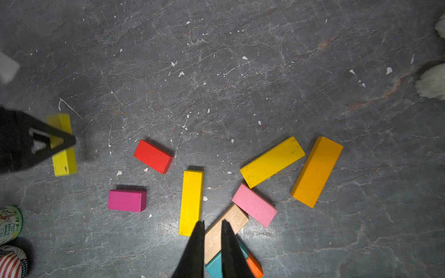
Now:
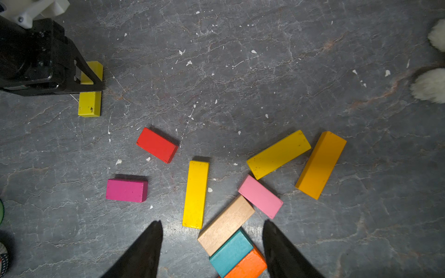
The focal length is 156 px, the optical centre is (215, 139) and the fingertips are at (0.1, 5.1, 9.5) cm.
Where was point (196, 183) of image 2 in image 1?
[191, 192]
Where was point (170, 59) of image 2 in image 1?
[163, 71]
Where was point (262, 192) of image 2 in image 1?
[255, 200]
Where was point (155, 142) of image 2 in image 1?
[150, 153]
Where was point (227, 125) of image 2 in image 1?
[219, 134]
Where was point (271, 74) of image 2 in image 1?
[262, 80]
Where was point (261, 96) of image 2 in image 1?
[253, 103]
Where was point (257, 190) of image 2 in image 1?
[251, 199]
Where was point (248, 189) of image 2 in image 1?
[241, 198]
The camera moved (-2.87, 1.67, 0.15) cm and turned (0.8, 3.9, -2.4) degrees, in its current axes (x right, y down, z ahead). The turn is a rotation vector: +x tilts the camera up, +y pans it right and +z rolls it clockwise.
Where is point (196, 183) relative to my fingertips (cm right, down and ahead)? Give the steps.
Same point in image 1: (191, 192)
Lens distortion: small
Without the rotation = (191, 192) rotated by (-0.8, -3.9, 2.4) degrees = (178, 194)
Shift in x = 178 - 196 = -18 px
Pixels from centre = 178 - 215 = -37 px
Depth = (focal length * move right - pixels from centre * move ahead) / shift = (156 * (-2.87) - (-37) * 0.15) / (-18) = (-447.72 - (-5.55)) / (-18) = -442.17 / (-18) = 24.6 cm
Right of the camera ~ -3.0 cm
Down from the camera ~ 6.5 cm
Offset = (right, down, depth) - fingertips = (-3.0, 6.5, 24.6) - (0.1, 5.1, 9.5) = (-3.1, 1.4, 15.1) cm
Between the fingers? no
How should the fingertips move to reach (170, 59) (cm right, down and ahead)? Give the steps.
Same point in image 1: (163, 71)
Lens distortion: small
Without the rotation = (163, 71) rotated by (-0.8, -3.9, 2.4) degrees = (154, 70)
Shift in x = 154 - 170 = -16 px
Pixels from centre = 154 - 215 = -61 px
Depth = (focal length * move right - pixels from centre * move ahead) / shift = (156 * (-2.87) - (-61) * 0.15) / (-16) = (-447.72 - (-9.15)) / (-16) = -438.57 / (-16) = 27.4 cm
Right of the camera ~ -8.0 cm
Down from the camera ~ -13.0 cm
Offset = (right, down, depth) - fingertips = (-8.0, -13.0, 27.4) - (0.1, 5.1, 9.5) = (-8.1, -18.1, 17.9) cm
Between the fingers? no
